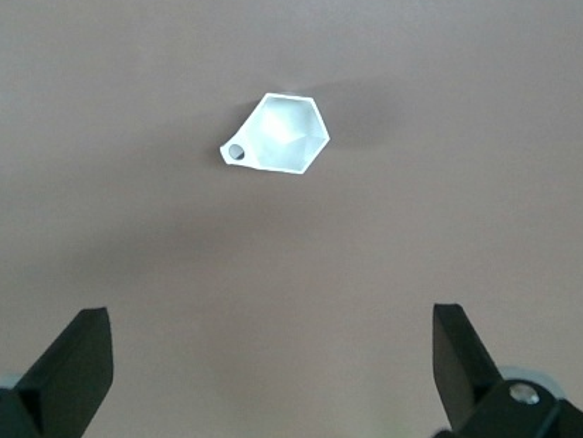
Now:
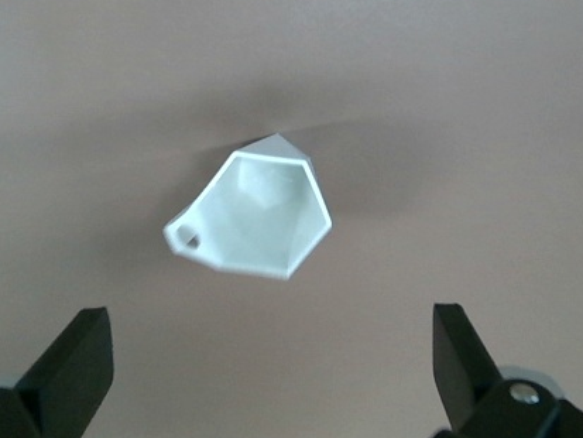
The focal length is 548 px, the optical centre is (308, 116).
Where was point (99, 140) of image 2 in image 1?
[169, 97]
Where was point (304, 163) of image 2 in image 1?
[311, 99]
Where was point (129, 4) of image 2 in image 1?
[191, 5]
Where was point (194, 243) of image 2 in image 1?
[240, 157]
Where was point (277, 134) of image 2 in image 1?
[289, 91]
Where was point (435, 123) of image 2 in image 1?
[396, 81]
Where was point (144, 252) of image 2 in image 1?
[200, 176]
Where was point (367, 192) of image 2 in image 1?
[352, 129]
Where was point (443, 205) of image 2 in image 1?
[404, 137]
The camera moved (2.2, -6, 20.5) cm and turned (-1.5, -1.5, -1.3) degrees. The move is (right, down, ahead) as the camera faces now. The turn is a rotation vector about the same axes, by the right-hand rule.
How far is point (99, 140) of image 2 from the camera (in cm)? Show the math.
Match in image 1: (169, 97)
Lens distortion: small
Corrected for the turn = (169, 97) rotated by (1.5, 1.5, 1.3) degrees = (185, 80)
Disparity in x = 185 - 99 = 86 px
Pixels from centre = 185 - 308 = -123 px
Depth = (focal length × move right - pixels from centre × move ahead) / disparity = (548 × 2.2 - (-123) × 20.5) / 86 = (1205.6 - (-2521.5)) / 86 = 3727.1 / 86 = 43.3 cm
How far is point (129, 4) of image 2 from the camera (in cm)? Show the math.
Match in image 1: (191, 5)
Lens distortion: small
Corrected for the turn = (191, 5) rotated by (1.5, 1.5, 1.3) degrees = (208, -12)
Disparity in x = 208 - 129 = 79 px
Pixels from centre = 208 - 308 = -100 px
Depth = (focal length × move right - pixels from centre × move ahead) / disparity = (548 × 2.2 - (-100) × 20.5) / 79 = (1205.6 - (-2050)) / 79 = 3255.6 / 79 = 41.2 cm
